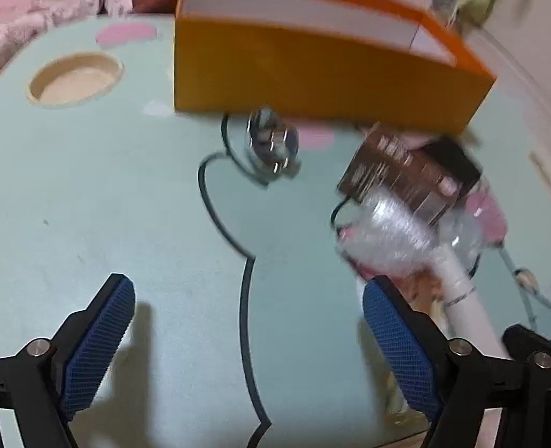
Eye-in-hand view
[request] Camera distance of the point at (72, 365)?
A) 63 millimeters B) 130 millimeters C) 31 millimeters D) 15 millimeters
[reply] A)
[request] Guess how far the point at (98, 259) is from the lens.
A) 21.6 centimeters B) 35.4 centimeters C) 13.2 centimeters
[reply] C)
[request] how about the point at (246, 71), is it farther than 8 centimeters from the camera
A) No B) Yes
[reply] B)
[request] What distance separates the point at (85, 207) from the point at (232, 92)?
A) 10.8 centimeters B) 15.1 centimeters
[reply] A)
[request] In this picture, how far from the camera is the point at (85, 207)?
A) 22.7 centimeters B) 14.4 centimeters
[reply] B)
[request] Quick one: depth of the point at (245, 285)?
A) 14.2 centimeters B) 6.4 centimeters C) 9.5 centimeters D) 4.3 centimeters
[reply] A)
